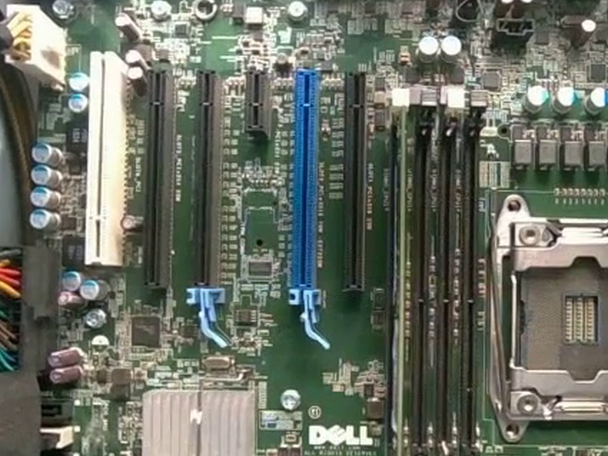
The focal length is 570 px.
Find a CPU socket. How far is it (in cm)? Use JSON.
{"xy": [580, 299], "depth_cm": 23.7}
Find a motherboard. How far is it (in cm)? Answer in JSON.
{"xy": [442, 235], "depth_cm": 23.7}
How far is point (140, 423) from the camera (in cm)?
23.7
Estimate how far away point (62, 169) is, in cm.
23.8
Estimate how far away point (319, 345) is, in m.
0.24
